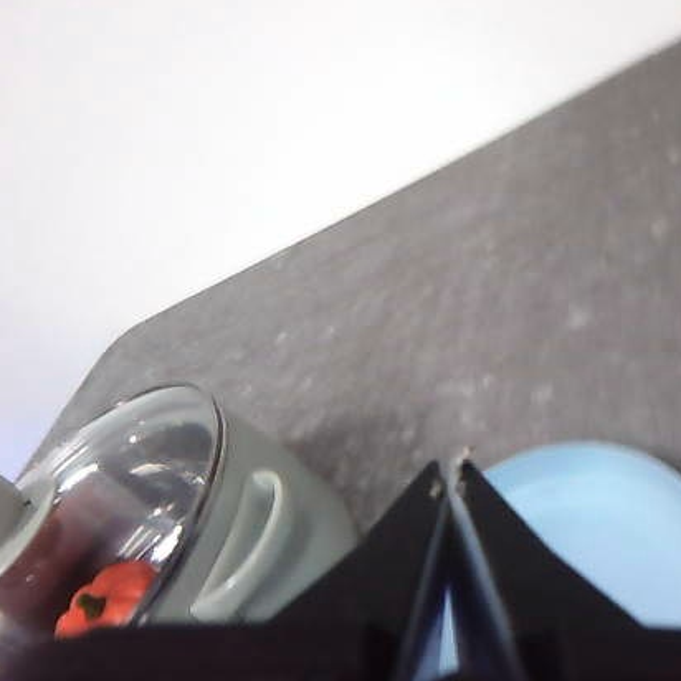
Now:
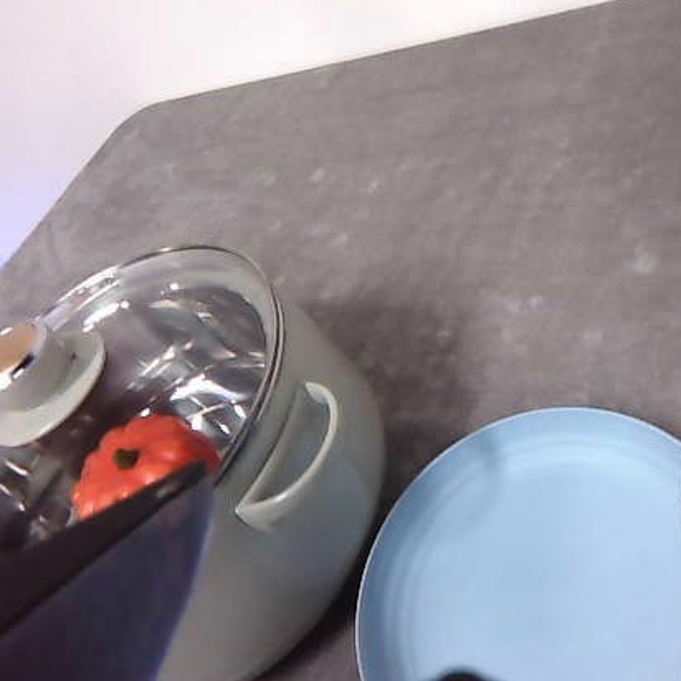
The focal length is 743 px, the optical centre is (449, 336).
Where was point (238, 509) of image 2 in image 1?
[193, 609]
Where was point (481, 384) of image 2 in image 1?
[449, 468]
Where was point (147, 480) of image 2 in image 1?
[115, 621]
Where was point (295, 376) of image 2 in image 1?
[239, 472]
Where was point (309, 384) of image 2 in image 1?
[256, 474]
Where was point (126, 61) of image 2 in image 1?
[104, 292]
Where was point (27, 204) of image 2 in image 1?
[32, 453]
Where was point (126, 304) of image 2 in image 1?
[95, 467]
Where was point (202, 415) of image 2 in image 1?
hidden
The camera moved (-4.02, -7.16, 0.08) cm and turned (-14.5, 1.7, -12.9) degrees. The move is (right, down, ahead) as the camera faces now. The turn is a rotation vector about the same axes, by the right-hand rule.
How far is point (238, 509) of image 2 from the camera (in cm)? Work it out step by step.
Match in image 1: (193, 609)
Lens distortion: small
With the camera's turn undone = (193, 609) rotated by (14.5, -1.7, 12.9) degrees = (149, 350)
Disparity in y = 350 - 509 = -159 px
Pixels from centre = 350 - 336 = 14 px
Depth = (focal length * move down - pixels from centre * move ahead) / disparity = (743 * (-7.16) - 14 * 0.08) / (-159) = (-5319.88 - 1.12) / (-159) = -5321 / (-159) = 33.5 cm
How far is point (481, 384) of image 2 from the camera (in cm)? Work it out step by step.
Match in image 1: (449, 468)
Lens distortion: small
With the camera's turn undone = (449, 468) rotated by (14.5, -1.7, 12.9) degrees = (419, 274)
Disparity in y = 274 - 384 = -110 px
Pixels from centre = 274 - 336 = -62 px
Depth = (focal length * move down - pixels from centre * move ahead) / disparity = (743 * (-7.16) - (-62) * 0.08) / (-110) = (-5319.88 - (-4.96)) / (-110) = -5314.92 / (-110) = 48.3 cm
